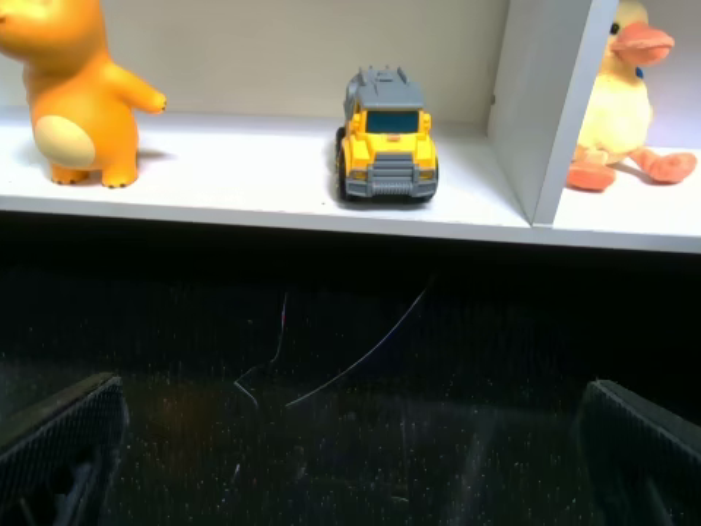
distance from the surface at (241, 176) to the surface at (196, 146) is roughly 0.076 m
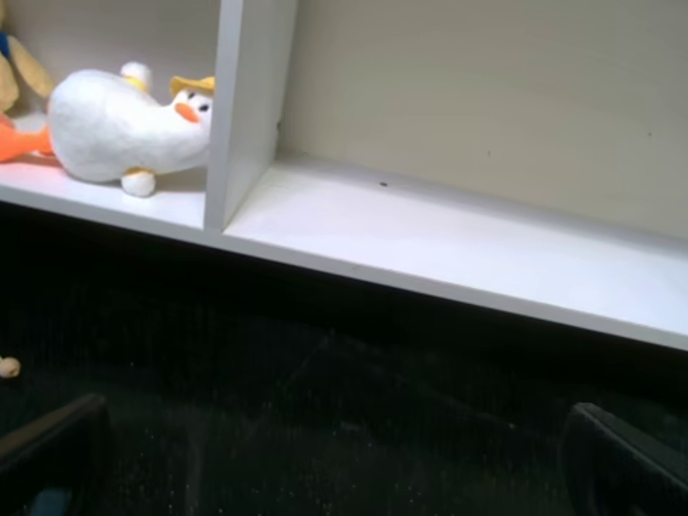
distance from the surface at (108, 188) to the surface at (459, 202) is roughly 0.307 m
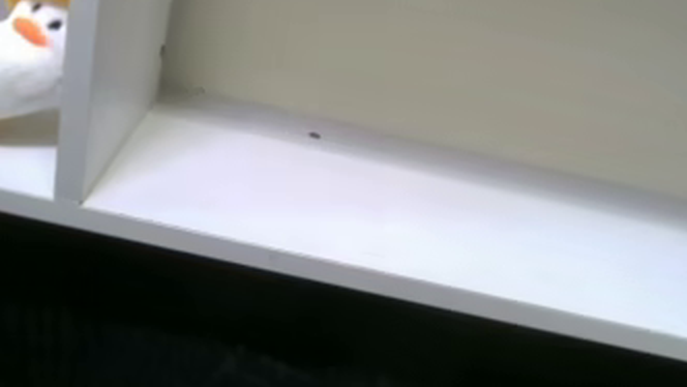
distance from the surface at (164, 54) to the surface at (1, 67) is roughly 0.175 m
